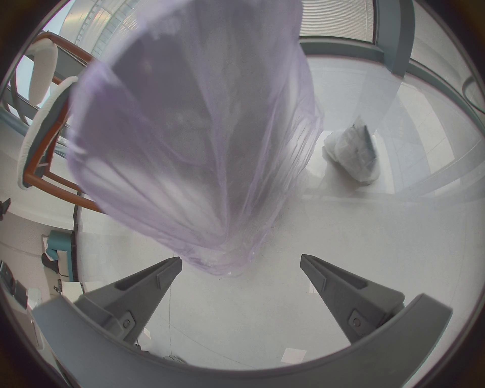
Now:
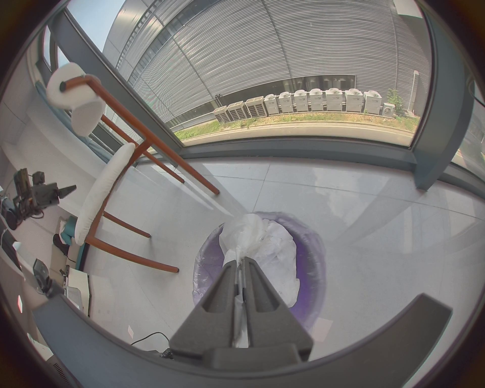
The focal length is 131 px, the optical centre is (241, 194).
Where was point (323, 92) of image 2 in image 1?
out of view
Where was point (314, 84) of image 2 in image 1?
out of view
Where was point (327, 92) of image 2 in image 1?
out of view
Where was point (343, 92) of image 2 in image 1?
out of view
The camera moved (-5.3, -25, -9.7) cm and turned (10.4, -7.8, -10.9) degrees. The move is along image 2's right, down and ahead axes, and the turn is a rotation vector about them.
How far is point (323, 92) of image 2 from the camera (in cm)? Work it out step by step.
In image 1: out of view, so can't triangulate
Depth by eye ≈ 31.7 cm
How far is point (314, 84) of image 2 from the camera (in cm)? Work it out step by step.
In image 1: out of view, so can't triangulate
Depth by eye ≈ 31.1 cm
